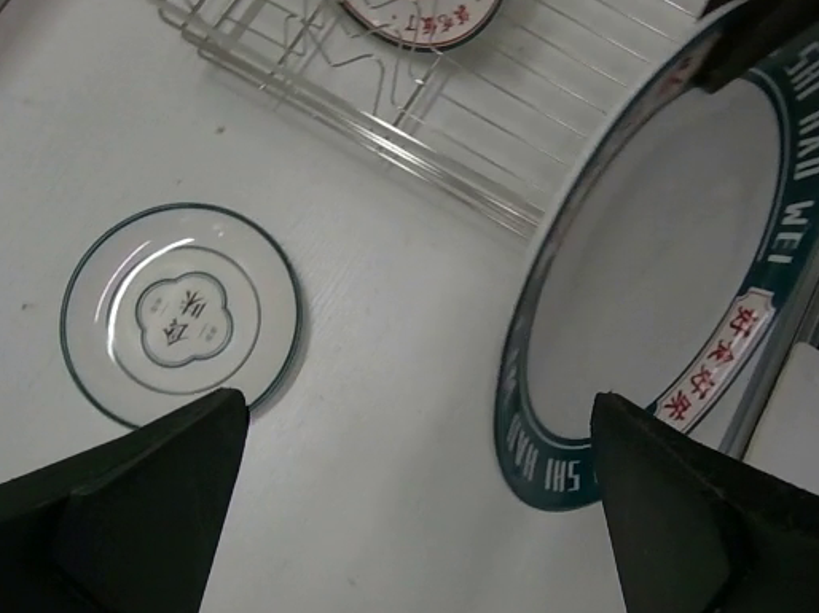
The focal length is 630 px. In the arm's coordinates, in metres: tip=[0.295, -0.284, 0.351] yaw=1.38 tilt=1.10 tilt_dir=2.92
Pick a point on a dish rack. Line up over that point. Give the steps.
Dish rack: at (489, 118)
Going straight down, the gripper lands at: (401, 451)
Error right in the picture ≈ 0.069 m
Error up in the picture ≈ 0.277 m
Picture right, in the arm's axes = (cos(yaw), sin(yaw)) = (cos(1.38), sin(1.38)) = (0.190, 0.982)
Picture up, in the arm's axes = (-sin(yaw), cos(yaw)) = (-0.982, 0.190)
Move = error right × picture right + error up × picture up = 0.069 × (0.190, 0.982) + 0.277 × (-0.982, 0.190) = (-0.259, 0.120) m
Target = tip + move = (0.295, -0.284) + (-0.259, 0.120) = (0.036, -0.164) m
Length of the move = √((-0.259)² + 0.120²) = 0.285 m
Lined up already (within 0.02 m)? 0.285 ≥ 0.02, so no
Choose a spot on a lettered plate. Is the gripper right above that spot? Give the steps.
Lettered plate: at (182, 304)
Going straight down, the gripper lands at: (401, 451)
Error right in the picture ≈ -0.171 m
Error up in the picture ≈ 0.109 m
Picture right, in the arm's axes = (cos(yaw), sin(yaw)) = (cos(1.38), sin(1.38)) = (0.190, 0.982)
Picture up, in the arm's axes = (-sin(yaw), cos(yaw)) = (-0.982, 0.190)
Move = error right × picture right + error up × picture up = -0.171 × (0.190, 0.982) + 0.109 × (-0.982, 0.190) = (-0.140, -0.147) m
Target = tip + move = (0.295, -0.284) + (-0.140, -0.147) = (0.155, -0.431) m
Length of the move = √((-0.140)² + (-0.147)²) = 0.203 m
Lined up (within 0.02 m)? 0.203 ≥ 0.02, so no
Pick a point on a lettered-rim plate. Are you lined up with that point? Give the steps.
Lettered-rim plate: at (415, 7)
Going straight down, the gripper lands at: (401, 451)
Error right in the picture ≈ 0.003 m
Error up in the picture ≈ 0.348 m
Picture right, in the arm's axes = (cos(yaw), sin(yaw)) = (cos(1.38), sin(1.38)) = (0.190, 0.982)
Picture up, in the arm's axes = (-sin(yaw), cos(yaw)) = (-0.982, 0.190)
Move = error right × picture right + error up × picture up = 0.003 × (0.190, 0.982) + 0.348 × (-0.982, 0.190) = (-0.341, 0.069) m
Target = tip + move = (0.295, -0.284) + (-0.341, 0.069) = (-0.046, -0.215) m
Length of the move = √((-0.341)² + 0.069²) = 0.348 m
Lined up (within 0.02 m)? 0.348 ≥ 0.02, so no
